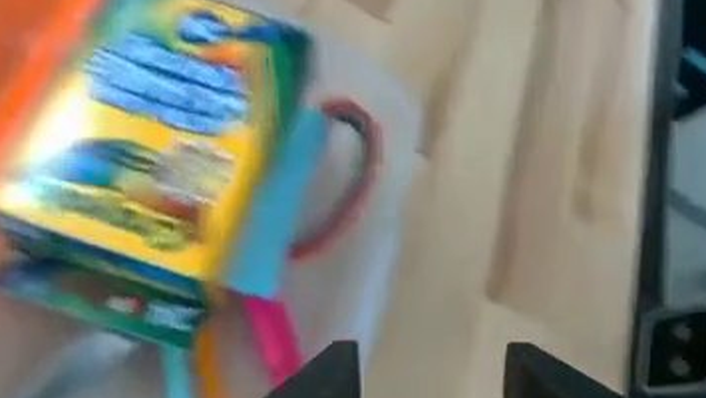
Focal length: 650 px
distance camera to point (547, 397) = 81 millimetres
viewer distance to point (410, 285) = 294 millimetres
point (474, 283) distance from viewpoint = 310 millimetres
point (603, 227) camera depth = 362 millimetres
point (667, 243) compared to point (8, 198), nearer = point (8, 198)
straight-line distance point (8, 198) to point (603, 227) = 296 millimetres
